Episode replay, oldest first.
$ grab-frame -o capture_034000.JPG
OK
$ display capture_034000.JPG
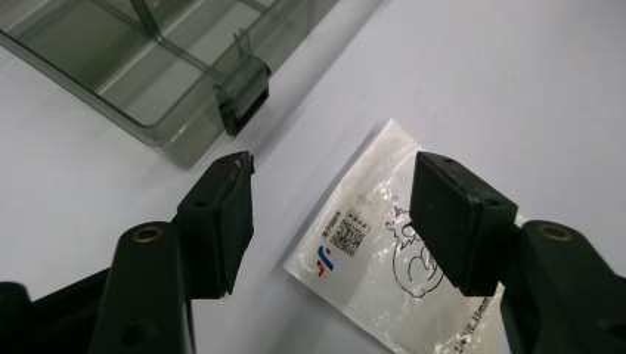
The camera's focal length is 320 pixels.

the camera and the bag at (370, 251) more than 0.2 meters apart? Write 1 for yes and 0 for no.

0

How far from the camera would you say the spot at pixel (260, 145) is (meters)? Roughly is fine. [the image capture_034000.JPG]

about 0.14 meters

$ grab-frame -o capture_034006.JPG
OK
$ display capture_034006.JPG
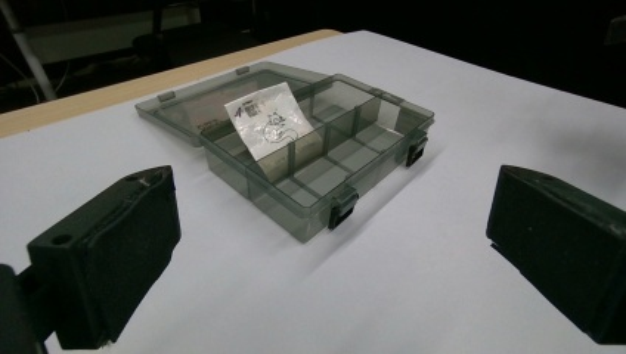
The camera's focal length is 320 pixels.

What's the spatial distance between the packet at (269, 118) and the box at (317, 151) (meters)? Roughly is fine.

about 0.06 meters

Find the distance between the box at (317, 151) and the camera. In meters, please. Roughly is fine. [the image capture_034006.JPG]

about 0.31 meters

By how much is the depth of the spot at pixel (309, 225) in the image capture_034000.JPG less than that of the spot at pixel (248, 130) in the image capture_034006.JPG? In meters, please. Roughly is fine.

0.16 meters

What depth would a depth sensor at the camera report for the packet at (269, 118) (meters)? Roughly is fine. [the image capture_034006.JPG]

about 0.31 meters

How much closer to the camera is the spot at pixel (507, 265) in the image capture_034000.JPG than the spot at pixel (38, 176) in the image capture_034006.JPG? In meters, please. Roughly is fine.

0.20 meters

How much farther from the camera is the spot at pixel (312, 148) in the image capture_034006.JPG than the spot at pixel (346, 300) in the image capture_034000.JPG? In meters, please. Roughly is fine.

0.18 meters

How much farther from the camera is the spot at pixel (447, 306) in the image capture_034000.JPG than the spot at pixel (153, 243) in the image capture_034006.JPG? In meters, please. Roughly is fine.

0.05 meters

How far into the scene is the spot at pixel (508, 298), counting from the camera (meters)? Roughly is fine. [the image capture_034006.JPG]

about 0.22 meters

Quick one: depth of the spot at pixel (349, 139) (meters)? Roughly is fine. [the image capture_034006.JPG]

about 0.35 meters

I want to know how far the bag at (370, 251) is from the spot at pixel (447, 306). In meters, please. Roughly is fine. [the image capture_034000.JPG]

about 0.04 meters

